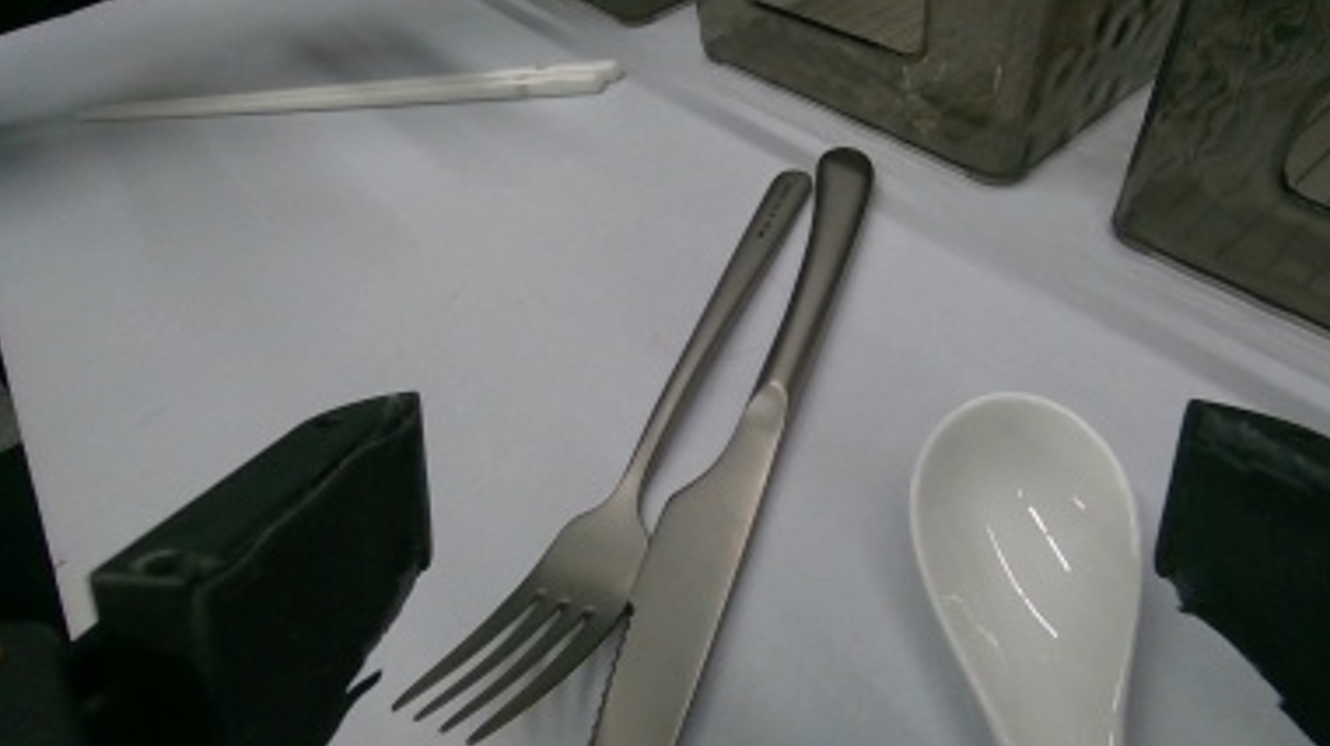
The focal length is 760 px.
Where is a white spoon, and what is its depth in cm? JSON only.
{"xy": [1027, 555], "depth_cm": 14.1}
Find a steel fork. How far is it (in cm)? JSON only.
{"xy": [617, 537], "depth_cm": 16.7}
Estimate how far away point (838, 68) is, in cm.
25.6
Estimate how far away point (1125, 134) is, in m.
0.244
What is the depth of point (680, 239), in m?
0.236
